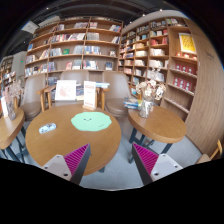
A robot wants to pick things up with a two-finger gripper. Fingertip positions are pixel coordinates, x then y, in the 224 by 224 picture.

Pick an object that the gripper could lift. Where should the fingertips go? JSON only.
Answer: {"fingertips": [[51, 122], [53, 130]]}

